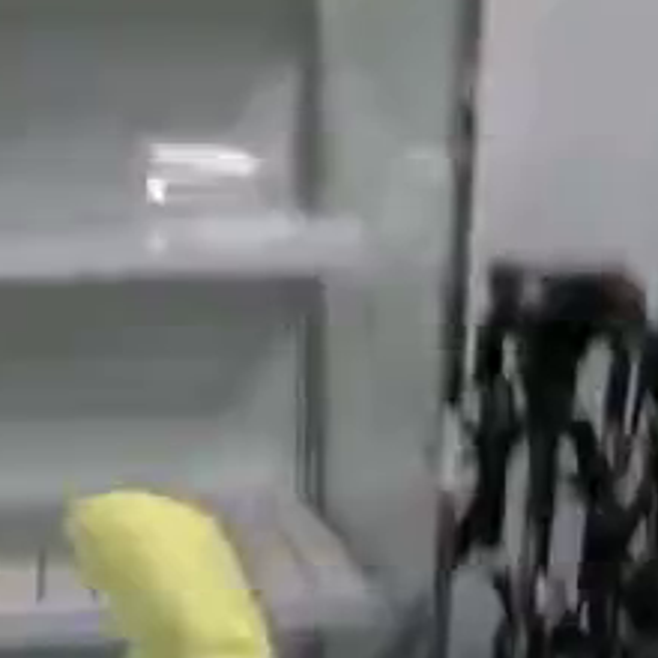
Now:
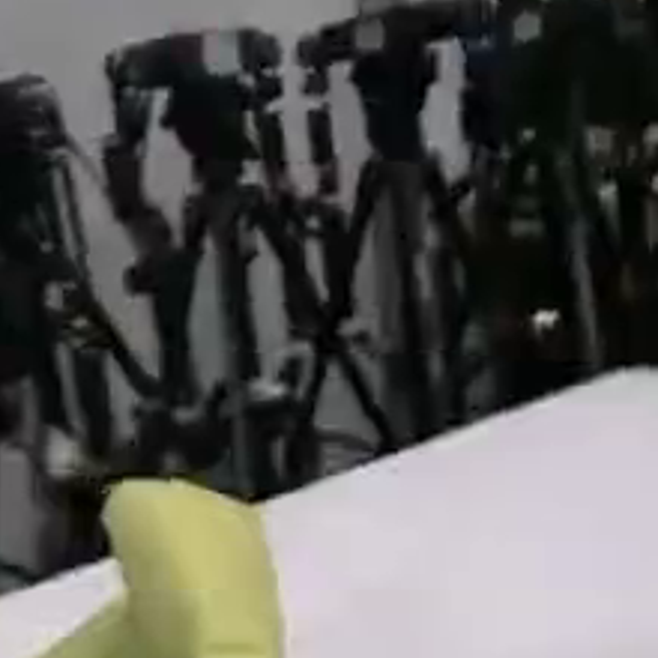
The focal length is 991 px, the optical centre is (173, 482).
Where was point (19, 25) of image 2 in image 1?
[547, 192]
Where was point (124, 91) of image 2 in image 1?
out of view
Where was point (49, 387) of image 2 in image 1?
[543, 534]
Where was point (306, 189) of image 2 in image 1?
out of view
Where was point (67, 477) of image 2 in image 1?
[546, 618]
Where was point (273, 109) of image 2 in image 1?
out of view
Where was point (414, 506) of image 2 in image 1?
out of view
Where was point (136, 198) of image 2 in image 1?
out of view
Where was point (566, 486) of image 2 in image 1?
out of view
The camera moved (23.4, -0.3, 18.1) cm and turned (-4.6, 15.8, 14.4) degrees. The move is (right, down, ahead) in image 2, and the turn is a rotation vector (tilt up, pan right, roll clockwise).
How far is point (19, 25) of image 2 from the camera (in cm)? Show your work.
Same point in image 1: (547, 192)
Lens distortion: small
Without the rotation = (547, 192) rotated by (4.6, -15.8, -14.4) degrees = (177, 72)
Parallax in x = 177 - 19 = 158 px
Pixels from centre = 177 - 173 = 4 px
Depth = (focal length × move right - pixels from centre × move ahead) / parallax = (991 × 23.4 - 4 × 18.1) / 158 = (23189.4 - 72.4) / 158 = 23117 / 158 = 146.3 cm
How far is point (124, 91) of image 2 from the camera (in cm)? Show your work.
Same point in image 1: out of view, so can't triangulate
Depth ≈ 107.3 cm
